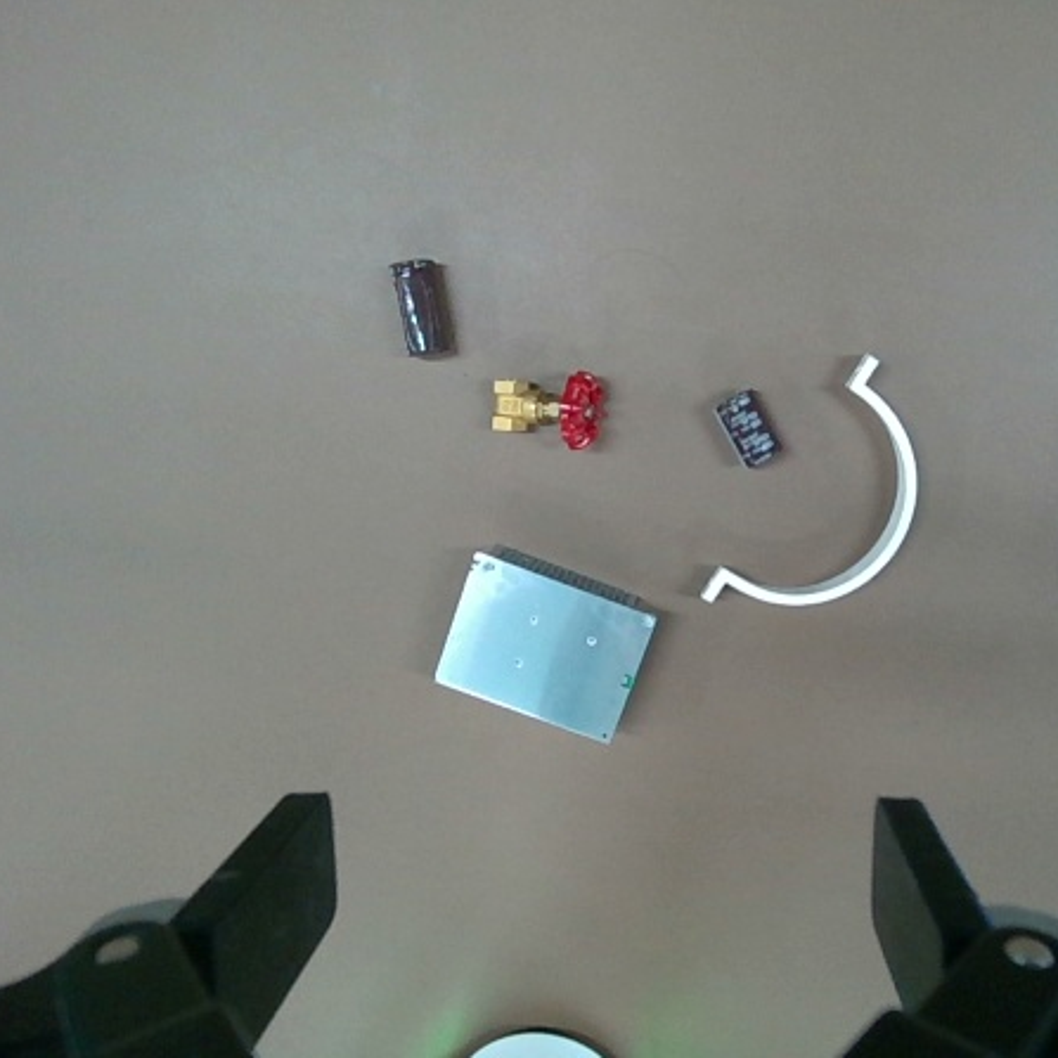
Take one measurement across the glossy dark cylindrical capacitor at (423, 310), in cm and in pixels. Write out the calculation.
Real size ~ 6.2 cm
Opposite edges: (415, 262), (432, 355)
Size in pixels = sqrt((432 - 415)**2 + (355 - 262)**2) = 95 px
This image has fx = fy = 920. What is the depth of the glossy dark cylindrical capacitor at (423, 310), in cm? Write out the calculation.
Depth = focal length * real size / size in pixels = 920 * 6.2 / 95 = 60.0 cm
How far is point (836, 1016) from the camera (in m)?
0.699
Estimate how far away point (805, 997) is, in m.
0.698
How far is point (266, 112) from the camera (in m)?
0.612
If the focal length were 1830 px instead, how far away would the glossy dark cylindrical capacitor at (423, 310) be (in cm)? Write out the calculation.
Depth = focal length * real size / size in pixels = 1830 * 6.2 / 95 = 119.4 cm
